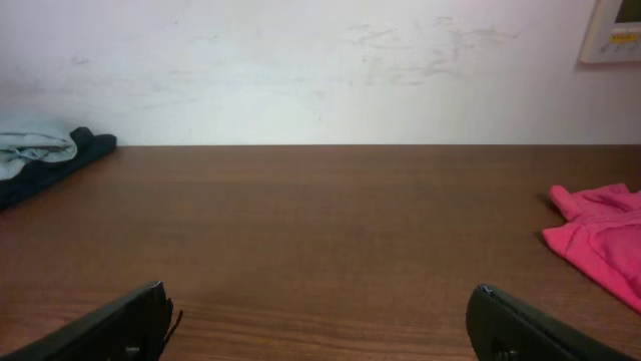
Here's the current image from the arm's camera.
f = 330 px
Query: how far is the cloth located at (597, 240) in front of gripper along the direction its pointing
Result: 8.4 inches
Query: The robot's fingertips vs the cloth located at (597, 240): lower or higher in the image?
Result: lower
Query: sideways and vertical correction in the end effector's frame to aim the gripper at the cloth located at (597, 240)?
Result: 11.6 inches to the right and 5.0 inches down
